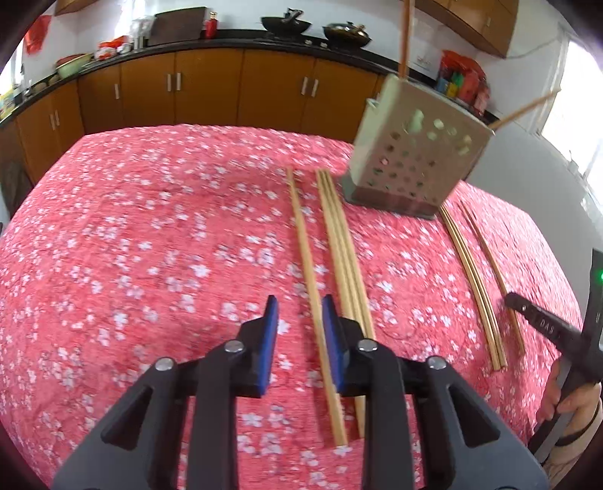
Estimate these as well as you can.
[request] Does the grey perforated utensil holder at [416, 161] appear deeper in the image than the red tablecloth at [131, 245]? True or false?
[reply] True.
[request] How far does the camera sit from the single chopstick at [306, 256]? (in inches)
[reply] 7.1
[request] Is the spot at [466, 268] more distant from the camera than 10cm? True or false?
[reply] True.
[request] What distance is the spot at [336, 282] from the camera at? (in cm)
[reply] 17.5
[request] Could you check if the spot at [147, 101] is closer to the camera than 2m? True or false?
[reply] True.
